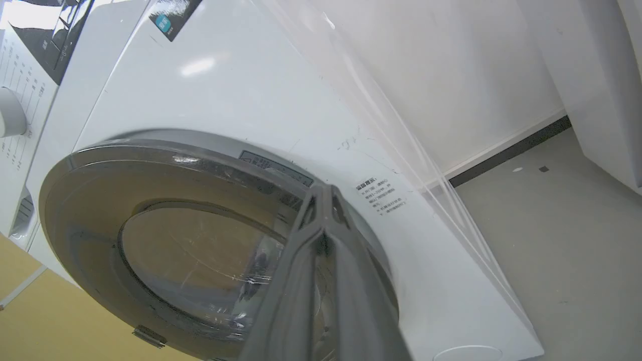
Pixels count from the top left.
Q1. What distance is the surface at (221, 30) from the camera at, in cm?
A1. 18.1 centimeters

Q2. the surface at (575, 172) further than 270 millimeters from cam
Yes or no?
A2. yes

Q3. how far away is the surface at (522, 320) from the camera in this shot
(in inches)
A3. 13.8 inches

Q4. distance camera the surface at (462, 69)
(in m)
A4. 0.621 meters

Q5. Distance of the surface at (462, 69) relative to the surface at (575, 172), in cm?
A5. 37.7 centimeters

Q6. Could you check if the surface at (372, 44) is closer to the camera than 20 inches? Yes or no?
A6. no

